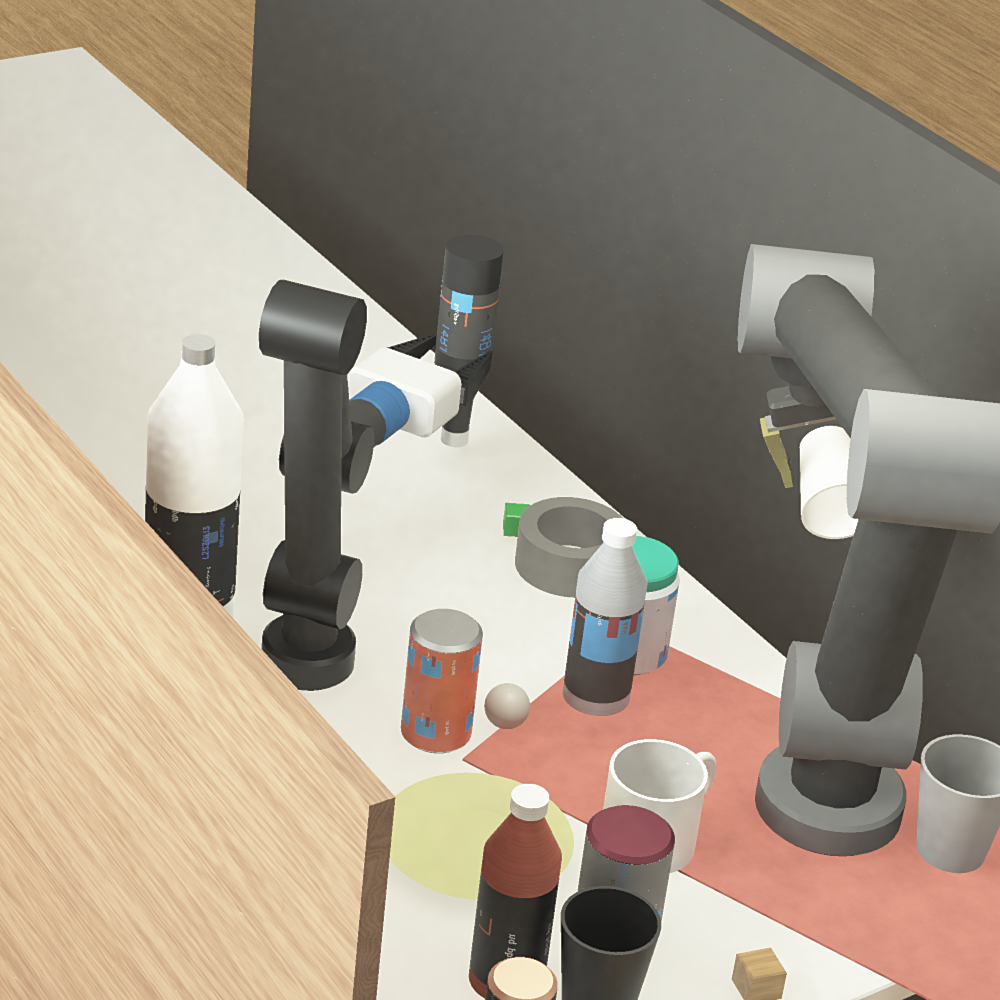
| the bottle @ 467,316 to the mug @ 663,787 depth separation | 38 cm |
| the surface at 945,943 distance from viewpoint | 227 cm |
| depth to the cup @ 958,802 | 229 cm |
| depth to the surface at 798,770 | 236 cm |
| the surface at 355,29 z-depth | 358 cm |
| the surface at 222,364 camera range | 298 cm |
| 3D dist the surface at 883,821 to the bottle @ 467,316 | 72 cm |
